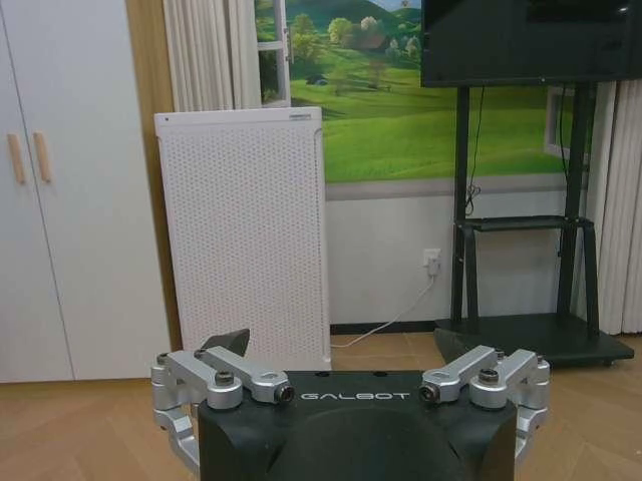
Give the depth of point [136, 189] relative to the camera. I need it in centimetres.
Looks like 104 centimetres.

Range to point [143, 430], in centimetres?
The depth is 105 centimetres.

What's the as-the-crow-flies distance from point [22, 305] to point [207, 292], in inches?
Close to 24 inches.

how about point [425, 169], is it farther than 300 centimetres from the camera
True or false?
false

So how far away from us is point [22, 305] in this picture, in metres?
It's about 1.11 metres away.

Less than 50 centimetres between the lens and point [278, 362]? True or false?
false

